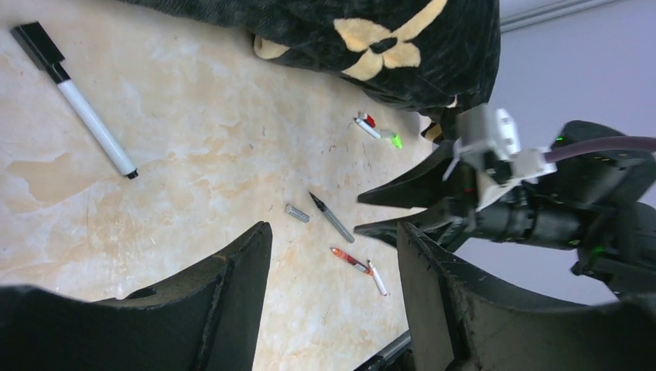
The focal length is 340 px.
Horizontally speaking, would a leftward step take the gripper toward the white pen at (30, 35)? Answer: Yes
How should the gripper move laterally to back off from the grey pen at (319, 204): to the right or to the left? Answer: Right
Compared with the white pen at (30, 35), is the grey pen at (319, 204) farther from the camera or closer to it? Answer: Farther
